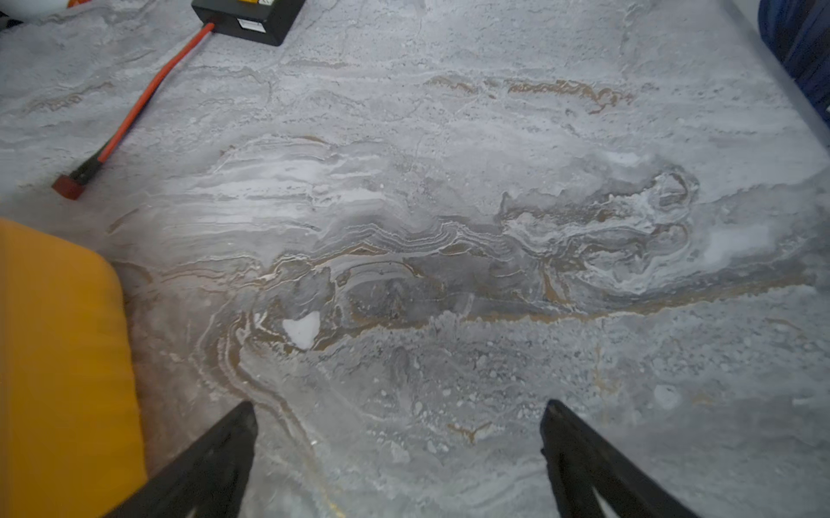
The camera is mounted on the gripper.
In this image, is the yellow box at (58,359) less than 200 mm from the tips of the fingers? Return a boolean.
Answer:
true
